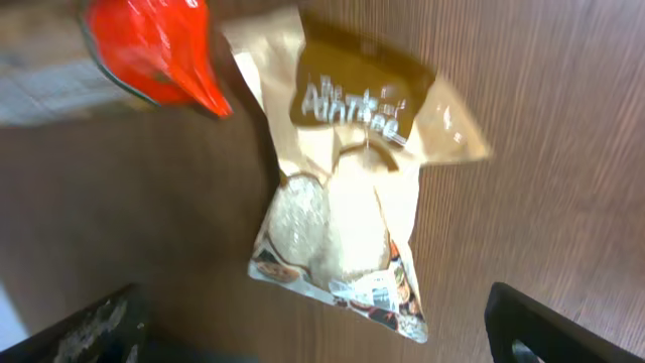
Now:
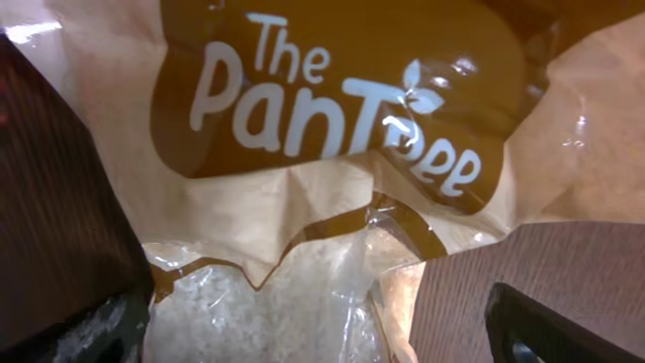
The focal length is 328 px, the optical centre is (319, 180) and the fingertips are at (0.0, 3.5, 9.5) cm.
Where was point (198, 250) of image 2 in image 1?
[298, 166]
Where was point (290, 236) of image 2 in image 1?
[335, 157]
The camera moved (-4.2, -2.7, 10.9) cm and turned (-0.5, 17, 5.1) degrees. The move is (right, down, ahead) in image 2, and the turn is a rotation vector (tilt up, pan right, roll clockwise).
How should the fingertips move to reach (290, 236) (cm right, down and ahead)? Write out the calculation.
Same point in image 1: (335, 157)
Lens distortion: small
With the camera's turn undone = (335, 157) rotated by (0.5, -17, -5.1) degrees = (234, 156)
Parallax in y = 156 - 236 = -80 px
Pixels from centre = 156 - 180 = -24 px
Depth = (focal length * move down - pixels from centre * move ahead) / parallax = (328 * (-2.7) - (-24) * 10.9) / (-80) = (-885.6 - (-261.6)) / (-80) = -624 / (-80) = 7.8 cm
Right of the camera = (x - centre x) * depth / focal length = (290 - 319) * 7.8 / 328 = -0.7 cm
Down from the camera = (y - centre y) * depth / focal length = (236 - 180) * 7.8 / 328 = 1.3 cm
From the fingertips = (right, down, depth) - fingertips = (-0.7, 1.3, 7.8) - (0.0, 3.5, 9.5) = (-0.7, -2.2, -1.7) cm
Between the fingers? no
